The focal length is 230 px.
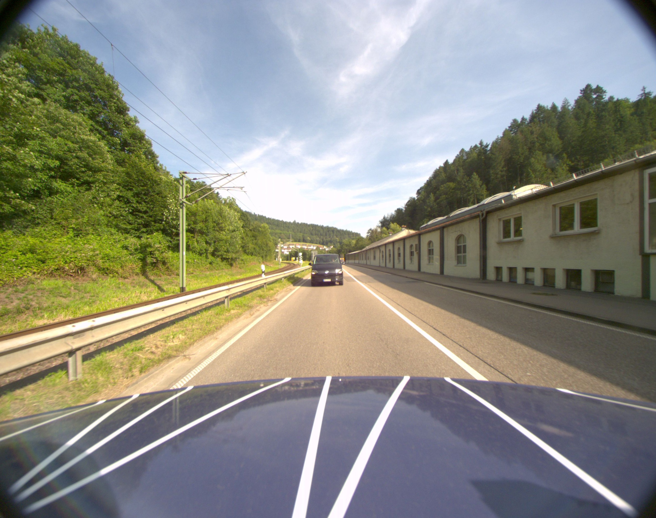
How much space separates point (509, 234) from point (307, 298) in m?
12.6

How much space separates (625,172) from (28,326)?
66.5ft

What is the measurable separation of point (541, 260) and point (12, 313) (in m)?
21.3

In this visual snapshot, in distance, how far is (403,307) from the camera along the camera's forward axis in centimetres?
767

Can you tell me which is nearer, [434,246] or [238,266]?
[434,246]

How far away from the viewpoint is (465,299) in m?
8.65

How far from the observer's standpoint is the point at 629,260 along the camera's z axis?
23.1ft

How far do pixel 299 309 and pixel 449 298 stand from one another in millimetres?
5941

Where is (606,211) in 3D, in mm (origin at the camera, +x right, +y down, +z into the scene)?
(9167, -1655, 7613)

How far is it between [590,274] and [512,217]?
4.50m

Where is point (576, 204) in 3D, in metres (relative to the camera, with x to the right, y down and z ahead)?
(9.31, -2.16, 8.68)

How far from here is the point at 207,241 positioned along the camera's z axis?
31.0 metres

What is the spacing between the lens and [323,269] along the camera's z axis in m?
13.0

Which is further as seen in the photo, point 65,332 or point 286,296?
point 286,296

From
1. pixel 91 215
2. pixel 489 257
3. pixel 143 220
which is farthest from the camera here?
pixel 143 220

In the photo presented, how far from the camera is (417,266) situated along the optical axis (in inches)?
964

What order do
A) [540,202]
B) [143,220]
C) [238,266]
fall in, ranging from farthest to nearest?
[238,266] → [143,220] → [540,202]

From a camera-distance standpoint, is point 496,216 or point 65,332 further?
point 496,216

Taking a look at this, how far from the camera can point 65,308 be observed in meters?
10.2

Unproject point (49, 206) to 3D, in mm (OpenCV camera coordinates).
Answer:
(-22912, -4530, 18863)

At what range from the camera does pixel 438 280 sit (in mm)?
15105

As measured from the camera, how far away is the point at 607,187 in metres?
7.58

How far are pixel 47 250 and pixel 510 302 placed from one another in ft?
75.3
